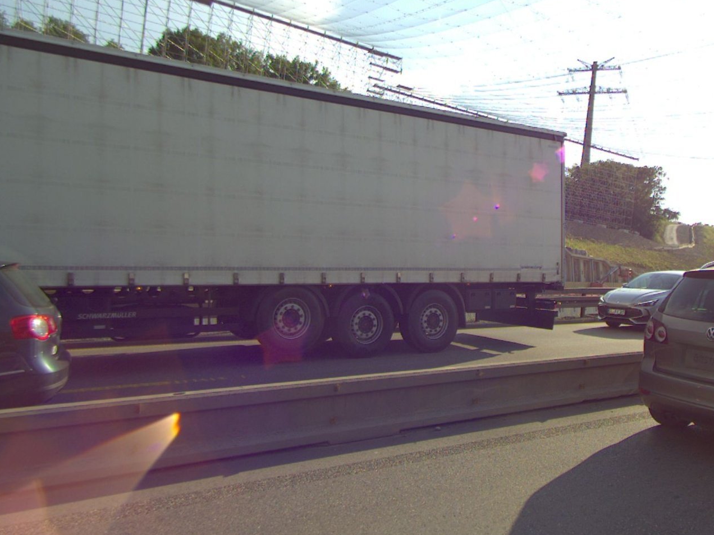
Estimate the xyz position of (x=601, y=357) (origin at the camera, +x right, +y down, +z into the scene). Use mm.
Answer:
(1906, 674, 4154)

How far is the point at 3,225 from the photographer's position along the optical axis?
673 cm

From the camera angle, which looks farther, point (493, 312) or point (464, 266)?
point (493, 312)

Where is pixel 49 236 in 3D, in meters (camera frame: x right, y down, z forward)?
(-3.63, -0.35, 6.93)

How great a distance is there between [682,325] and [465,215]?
6190 mm

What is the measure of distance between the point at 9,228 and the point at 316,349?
169 inches

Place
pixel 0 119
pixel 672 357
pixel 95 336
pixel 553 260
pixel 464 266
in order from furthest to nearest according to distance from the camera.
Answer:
pixel 553 260 > pixel 464 266 > pixel 0 119 > pixel 95 336 > pixel 672 357

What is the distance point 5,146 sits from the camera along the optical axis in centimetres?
673

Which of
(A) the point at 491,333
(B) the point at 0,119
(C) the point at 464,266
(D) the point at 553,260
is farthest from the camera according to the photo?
(A) the point at 491,333

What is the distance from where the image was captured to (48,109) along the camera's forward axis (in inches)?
273

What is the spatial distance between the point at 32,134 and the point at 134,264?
1826mm

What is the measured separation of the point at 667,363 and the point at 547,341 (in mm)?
6873

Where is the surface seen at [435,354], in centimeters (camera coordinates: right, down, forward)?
(128, 135, 881)

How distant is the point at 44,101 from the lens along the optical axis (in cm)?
692

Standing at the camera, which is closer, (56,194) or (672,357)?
(672,357)

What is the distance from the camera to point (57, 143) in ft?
22.8

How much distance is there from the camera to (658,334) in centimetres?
375

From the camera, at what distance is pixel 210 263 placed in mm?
7736

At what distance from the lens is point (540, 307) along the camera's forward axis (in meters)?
11.0

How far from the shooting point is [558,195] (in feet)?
35.4

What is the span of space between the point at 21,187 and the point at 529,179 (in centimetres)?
809

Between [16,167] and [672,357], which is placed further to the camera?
[16,167]

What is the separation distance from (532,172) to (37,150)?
8.02 m
